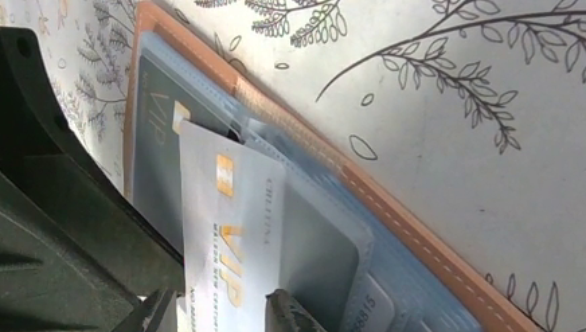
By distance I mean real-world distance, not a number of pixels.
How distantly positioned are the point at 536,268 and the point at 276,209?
0.201 ft

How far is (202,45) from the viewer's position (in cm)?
17.6

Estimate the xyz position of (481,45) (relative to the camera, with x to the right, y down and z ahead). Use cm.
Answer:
(3.3, -2.1, 11.1)

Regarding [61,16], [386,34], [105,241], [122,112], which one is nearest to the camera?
[386,34]

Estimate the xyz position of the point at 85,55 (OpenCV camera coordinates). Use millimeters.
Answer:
(-93, -49, 257)

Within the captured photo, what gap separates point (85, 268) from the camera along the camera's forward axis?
0.533ft

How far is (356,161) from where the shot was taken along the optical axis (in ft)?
0.46

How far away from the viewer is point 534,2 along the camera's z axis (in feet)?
0.34

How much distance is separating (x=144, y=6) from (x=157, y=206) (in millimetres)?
69

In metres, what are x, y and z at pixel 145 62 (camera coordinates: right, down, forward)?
(-0.048, -0.033, 0.186)

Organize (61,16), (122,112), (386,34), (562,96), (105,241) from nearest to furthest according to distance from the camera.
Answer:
1. (562,96)
2. (386,34)
3. (105,241)
4. (122,112)
5. (61,16)

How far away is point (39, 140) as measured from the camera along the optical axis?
0.669 ft

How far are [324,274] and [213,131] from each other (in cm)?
5.5

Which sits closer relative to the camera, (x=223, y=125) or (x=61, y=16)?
(x=223, y=125)

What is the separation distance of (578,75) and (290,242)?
72 mm

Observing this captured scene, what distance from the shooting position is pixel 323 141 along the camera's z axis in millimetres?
147

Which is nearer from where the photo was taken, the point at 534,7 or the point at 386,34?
the point at 534,7

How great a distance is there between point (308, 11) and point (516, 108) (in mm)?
56

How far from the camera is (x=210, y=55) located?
0.17 m

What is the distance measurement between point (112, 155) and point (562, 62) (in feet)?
0.65

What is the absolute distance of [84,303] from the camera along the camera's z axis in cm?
16.5

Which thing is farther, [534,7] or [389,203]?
[389,203]

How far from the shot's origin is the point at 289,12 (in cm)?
14.8
